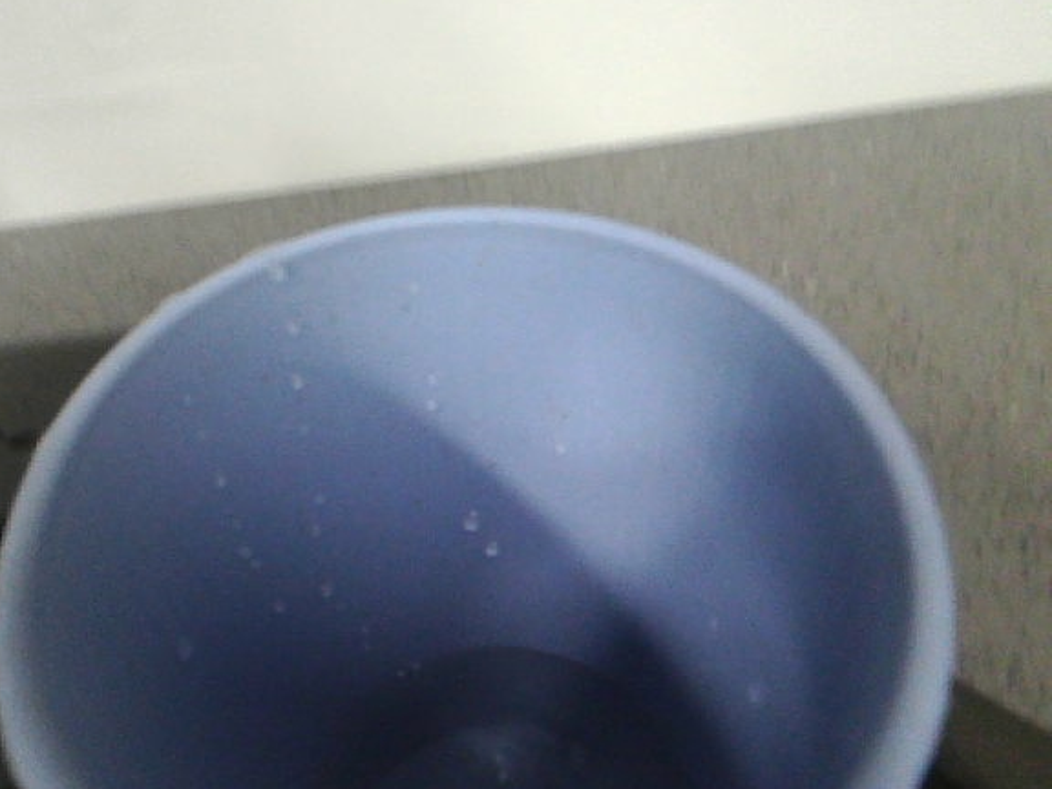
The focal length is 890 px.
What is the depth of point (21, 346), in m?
0.321
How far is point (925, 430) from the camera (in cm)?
23.7
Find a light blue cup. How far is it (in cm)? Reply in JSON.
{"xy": [669, 420], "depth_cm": 9.4}
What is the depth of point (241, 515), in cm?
9.3
